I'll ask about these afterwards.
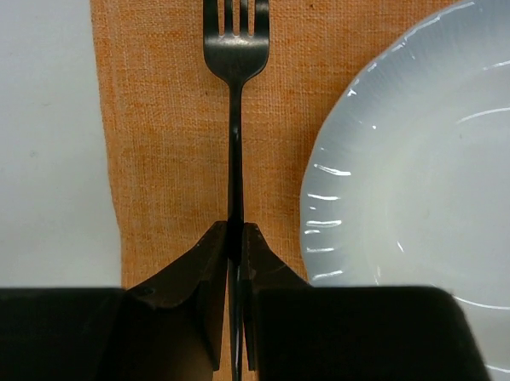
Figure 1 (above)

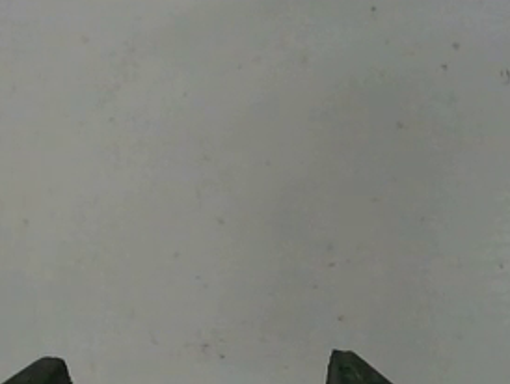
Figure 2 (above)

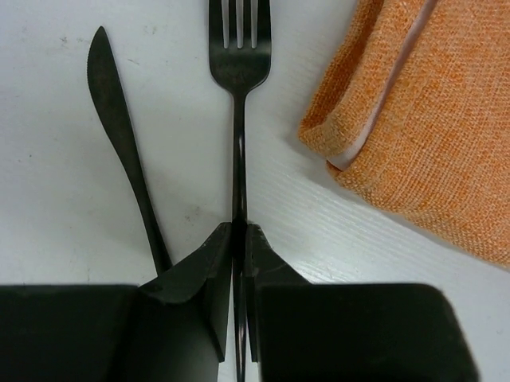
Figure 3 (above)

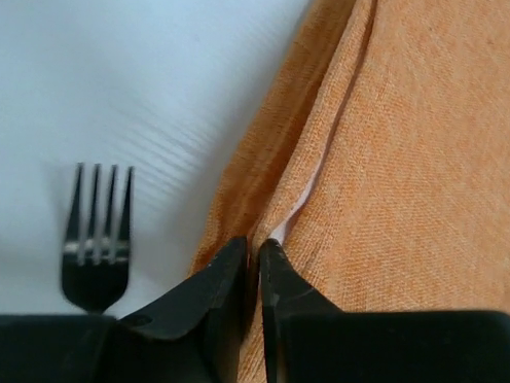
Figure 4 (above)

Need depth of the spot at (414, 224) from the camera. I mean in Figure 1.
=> 16.1 cm
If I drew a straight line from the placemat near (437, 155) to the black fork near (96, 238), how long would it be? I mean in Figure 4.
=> 20.1 cm
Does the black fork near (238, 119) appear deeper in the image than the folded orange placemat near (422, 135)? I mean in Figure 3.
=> yes
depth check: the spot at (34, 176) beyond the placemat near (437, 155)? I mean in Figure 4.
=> no
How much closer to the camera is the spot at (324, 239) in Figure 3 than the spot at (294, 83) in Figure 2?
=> 10.3 cm
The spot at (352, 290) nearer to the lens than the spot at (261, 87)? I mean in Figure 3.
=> yes
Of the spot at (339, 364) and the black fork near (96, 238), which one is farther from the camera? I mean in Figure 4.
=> the black fork near (96, 238)
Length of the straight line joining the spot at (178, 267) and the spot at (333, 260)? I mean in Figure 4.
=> 7.6 cm
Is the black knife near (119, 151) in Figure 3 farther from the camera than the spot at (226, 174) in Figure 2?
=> no
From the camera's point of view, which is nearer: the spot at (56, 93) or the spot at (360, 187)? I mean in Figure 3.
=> the spot at (360, 187)
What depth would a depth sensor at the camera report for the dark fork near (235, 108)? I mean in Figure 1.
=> 13.7 cm
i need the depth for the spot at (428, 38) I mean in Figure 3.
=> 10.9 cm
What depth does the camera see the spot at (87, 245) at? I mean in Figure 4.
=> 16.4 cm
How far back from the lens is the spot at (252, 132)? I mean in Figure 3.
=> 14.1 cm
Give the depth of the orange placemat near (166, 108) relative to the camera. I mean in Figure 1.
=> 18.4 cm
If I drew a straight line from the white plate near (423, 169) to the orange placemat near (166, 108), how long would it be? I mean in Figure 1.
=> 13.5 cm
